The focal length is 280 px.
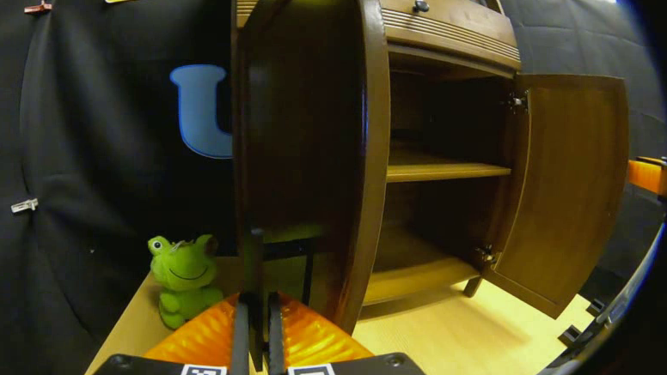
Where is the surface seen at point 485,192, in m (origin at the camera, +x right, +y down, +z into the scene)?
(0.377, 0.021, 0.601)

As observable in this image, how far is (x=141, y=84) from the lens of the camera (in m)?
0.564

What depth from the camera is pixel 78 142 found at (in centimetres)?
52.2

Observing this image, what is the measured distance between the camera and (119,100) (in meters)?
0.550

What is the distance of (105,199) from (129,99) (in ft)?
1.164

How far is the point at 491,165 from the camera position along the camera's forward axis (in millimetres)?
550

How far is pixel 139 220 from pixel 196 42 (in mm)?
635

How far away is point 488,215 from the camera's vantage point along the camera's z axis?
592 millimetres

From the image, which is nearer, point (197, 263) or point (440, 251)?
point (197, 263)

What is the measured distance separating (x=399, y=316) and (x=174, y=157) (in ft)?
2.484

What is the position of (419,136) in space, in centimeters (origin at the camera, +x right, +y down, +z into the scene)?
(27.9, -17.1, 82.6)

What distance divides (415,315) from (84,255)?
101.8 cm

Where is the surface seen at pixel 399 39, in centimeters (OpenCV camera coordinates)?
(11.7, -24.5, 35.7)

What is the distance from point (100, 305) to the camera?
66.5 cm

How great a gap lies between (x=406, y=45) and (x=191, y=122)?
0.569 meters

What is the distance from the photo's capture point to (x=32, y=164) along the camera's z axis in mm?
426

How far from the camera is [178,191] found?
700 millimetres

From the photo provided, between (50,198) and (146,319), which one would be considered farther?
(50,198)

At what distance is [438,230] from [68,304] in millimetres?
1281

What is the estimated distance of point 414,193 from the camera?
88.0 centimetres
